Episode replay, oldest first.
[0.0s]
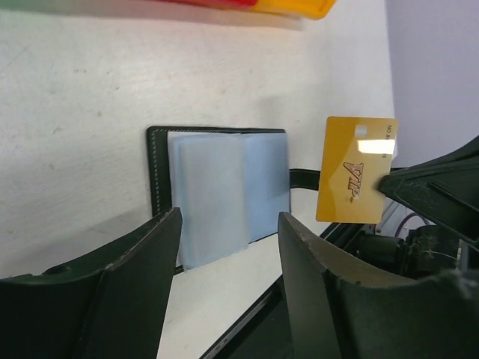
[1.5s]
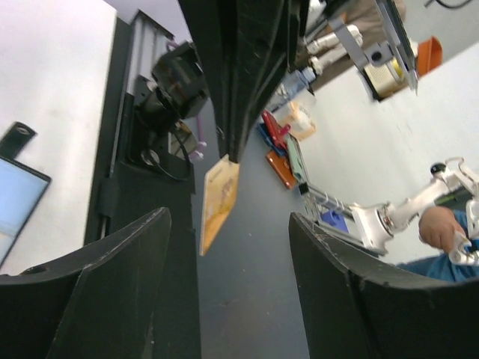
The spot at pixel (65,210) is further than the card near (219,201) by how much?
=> Approximately 15 cm
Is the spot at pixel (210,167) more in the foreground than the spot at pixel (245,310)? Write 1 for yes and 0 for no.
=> 0
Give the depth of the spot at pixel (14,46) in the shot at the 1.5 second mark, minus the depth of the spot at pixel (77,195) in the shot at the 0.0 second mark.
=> 22 cm
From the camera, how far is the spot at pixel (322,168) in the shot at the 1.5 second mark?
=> Approximately 253 cm
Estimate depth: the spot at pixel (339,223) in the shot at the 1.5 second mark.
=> Approximately 90 cm
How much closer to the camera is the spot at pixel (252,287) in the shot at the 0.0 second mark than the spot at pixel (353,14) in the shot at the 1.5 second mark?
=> 40 cm
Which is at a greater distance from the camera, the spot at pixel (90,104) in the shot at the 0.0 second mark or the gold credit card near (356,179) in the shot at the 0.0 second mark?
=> The gold credit card near (356,179) in the shot at the 0.0 second mark
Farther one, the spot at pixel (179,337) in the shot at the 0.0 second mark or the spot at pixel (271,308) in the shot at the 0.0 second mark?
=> The spot at pixel (271,308) in the shot at the 0.0 second mark
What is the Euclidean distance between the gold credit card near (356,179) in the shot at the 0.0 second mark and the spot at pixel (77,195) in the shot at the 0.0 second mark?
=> Approximately 19 cm
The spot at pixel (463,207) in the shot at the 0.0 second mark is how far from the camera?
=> Approximately 22 cm
